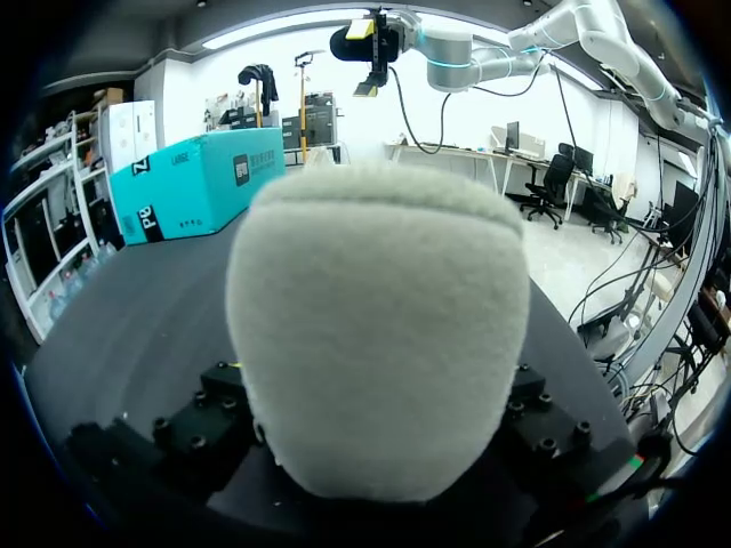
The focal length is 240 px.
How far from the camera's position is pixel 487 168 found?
2.811 metres

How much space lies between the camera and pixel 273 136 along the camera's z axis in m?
0.518

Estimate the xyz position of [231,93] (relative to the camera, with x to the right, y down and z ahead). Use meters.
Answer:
(-1.956, -2.465, 2.265)

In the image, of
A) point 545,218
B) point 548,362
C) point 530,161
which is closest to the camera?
point 548,362

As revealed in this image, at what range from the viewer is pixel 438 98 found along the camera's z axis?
2394 millimetres

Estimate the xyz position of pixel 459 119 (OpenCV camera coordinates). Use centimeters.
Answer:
(115.5, -194.1, 253.7)

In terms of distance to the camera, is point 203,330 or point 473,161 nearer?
point 203,330

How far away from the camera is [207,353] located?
0.448 ft

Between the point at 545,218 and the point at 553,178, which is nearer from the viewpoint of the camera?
the point at 553,178

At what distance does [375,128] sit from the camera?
262.4 centimetres

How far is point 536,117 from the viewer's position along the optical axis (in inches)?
93.74

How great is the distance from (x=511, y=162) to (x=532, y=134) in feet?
3.282

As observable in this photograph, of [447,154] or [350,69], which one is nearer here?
[350,69]

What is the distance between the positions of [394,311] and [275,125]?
3051 millimetres

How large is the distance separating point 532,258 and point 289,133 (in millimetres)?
2816

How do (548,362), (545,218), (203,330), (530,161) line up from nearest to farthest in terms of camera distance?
(548,362)
(203,330)
(530,161)
(545,218)

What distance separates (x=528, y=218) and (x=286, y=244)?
10.455ft

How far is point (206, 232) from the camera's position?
31.3cm

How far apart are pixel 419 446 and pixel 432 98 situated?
329.5cm

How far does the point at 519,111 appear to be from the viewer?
2378 mm

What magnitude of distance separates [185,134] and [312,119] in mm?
2068

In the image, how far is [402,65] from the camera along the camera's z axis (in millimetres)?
2157

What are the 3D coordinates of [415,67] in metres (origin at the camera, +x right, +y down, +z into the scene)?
(0.550, -2.487, 2.171)
